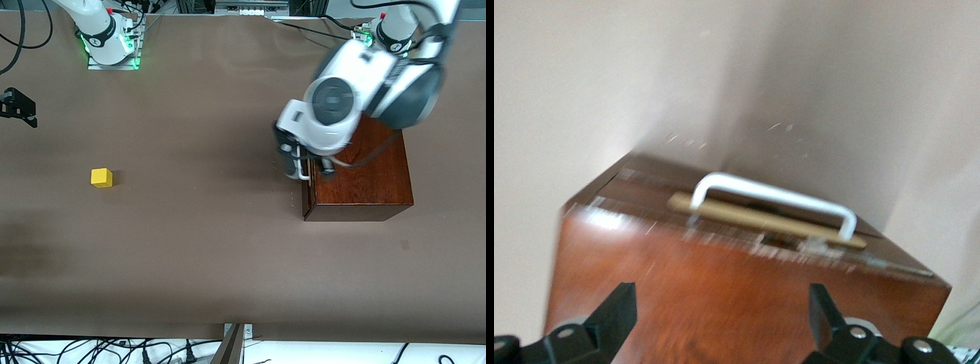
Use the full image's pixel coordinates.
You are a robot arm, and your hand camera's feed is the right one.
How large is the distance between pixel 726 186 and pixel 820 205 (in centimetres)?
10.1

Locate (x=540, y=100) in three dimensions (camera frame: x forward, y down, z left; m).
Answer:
(0.372, -0.107, 0.254)

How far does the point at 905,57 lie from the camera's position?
0.425 metres

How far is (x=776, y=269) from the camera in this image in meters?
0.239

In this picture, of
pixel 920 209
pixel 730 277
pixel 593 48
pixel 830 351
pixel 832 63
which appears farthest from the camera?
pixel 920 209

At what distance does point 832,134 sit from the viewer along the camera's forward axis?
440 millimetres

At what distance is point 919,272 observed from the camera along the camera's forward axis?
11.18 inches

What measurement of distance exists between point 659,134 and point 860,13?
322 mm

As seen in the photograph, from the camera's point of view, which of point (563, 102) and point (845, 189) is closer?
point (563, 102)

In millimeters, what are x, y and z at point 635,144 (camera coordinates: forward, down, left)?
(404, -56, 143)

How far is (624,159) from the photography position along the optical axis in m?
0.367

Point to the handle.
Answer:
(771, 198)

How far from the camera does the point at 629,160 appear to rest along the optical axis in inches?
14.45

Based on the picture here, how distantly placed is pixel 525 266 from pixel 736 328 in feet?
1.185

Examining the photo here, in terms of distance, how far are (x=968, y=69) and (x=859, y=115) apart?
0.596ft

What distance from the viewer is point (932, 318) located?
0.927 ft

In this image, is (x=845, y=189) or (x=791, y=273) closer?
(x=791, y=273)

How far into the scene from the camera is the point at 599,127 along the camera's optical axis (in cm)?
39.1
